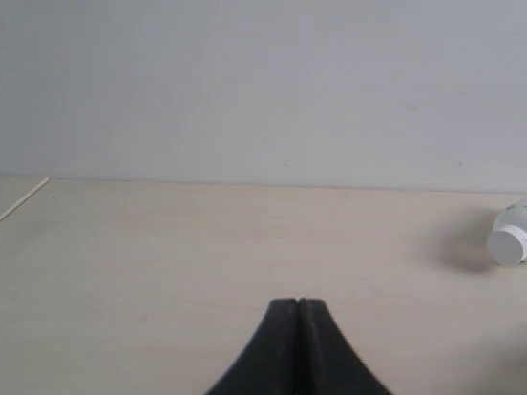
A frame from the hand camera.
Question for the scene: gripper goes 20 cm ahead in its facing direction — is the bottle located at <526, 229> still beyond it? Yes.
from the fingertips, is the white cap located at <510, 245> under 18 cm away No.
For alignment with the bottle located at <526, 229>, what lateral step should the arm take (centimeters)? Right: 23.9 cm.
